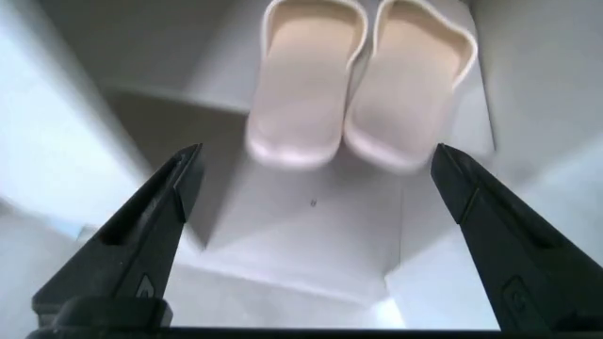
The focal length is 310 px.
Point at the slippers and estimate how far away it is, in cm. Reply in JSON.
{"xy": [366, 82], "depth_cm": 25.7}
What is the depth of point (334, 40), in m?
0.271
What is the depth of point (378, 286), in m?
0.431
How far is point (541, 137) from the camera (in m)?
0.206
